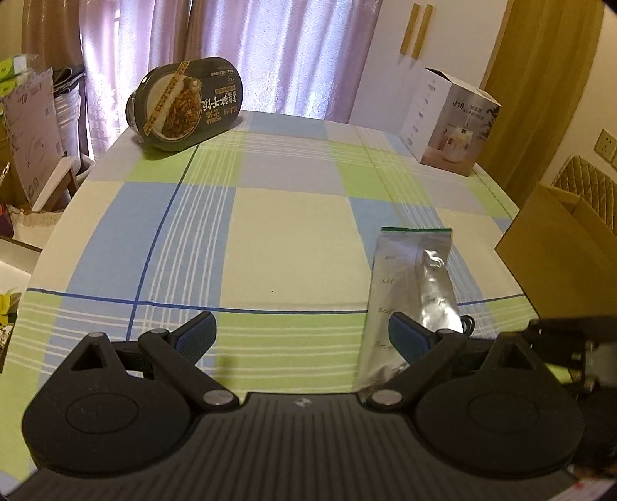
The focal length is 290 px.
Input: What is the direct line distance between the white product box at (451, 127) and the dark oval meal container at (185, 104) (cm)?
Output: 46.4 cm
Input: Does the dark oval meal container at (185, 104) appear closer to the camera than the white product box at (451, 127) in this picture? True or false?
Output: true
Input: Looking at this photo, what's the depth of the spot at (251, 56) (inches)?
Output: 43.9 in
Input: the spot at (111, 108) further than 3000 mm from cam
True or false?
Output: false
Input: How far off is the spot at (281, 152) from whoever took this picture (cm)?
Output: 42.9 cm
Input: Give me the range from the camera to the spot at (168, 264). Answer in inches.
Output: 9.5 in
